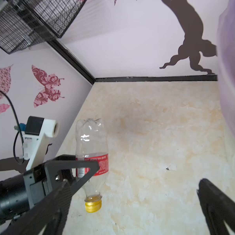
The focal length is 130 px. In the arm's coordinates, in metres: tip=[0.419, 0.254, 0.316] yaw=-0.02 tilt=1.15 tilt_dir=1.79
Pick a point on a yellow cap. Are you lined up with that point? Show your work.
Yellow cap: pixel (93, 204)
Going straight down, the gripper lands at: (193, 207)
Error right in the image ≈ -0.120 m
Error up in the image ≈ -0.002 m
Image right, in the arm's axes = (cos(yaw), sin(yaw)) = (cos(-0.02), sin(-0.02)) = (1.000, -0.020)
Image up, in the arm's axes = (-sin(yaw), cos(yaw)) = (0.020, 1.000)
Move = error right * image right + error up * image up = -0.120 * (1.000, -0.020) + (-0.002) * (0.020, 1.000) = (-0.120, 0.000) m
Goal = tip + move = (0.419, 0.254) + (-0.120, 0.000) = (0.299, 0.254) m
Distance to move = sqrt((-0.120)^2 + 0.000^2) = 0.120 m
Lined up (within 0.02 m)? 0.120 >= 0.02, so no
